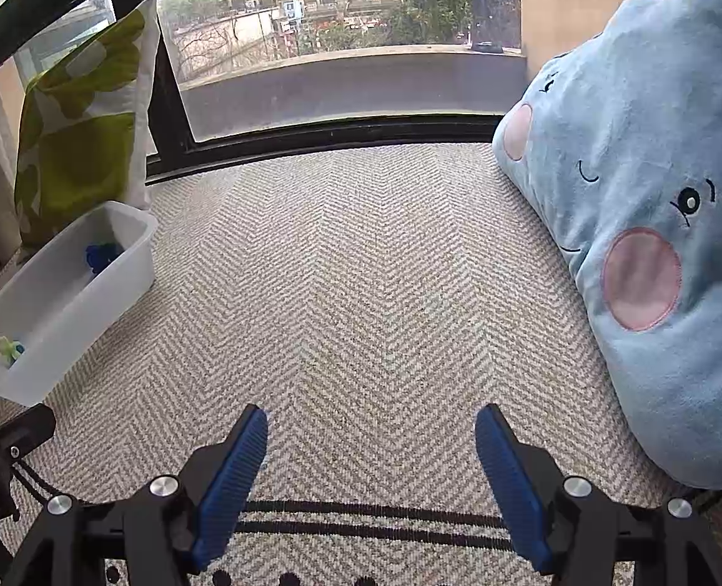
Quick check: how far is the blue cloud-face pillow seen at (685,227) from the point at (181,203) in m? Round it. Digits only.
Answer: 0.61
Who's closer to the camera, the point at (343,223) or the blue cloud-face pillow seen at (685,227)?
Answer: blue cloud-face pillow seen at (685,227)
Work out whether the point at (181,203) or the point at (114,356) is the more distant one.
Answer: point at (181,203)
Which is nearer to the camera, would you say: the point at (190,148) or the point at (140,445)?
Answer: point at (140,445)
Quick one: depth of the point at (170,256) in m? Round it. Digits only.
Answer: 0.44
Depth reading at the point at (591,229) in m? Round it. Digits only.
Answer: 0.28
What is the true 3D distance from the point at (190,148) to the point at (170,256) in m? Round it. Digits only.
Answer: 0.32
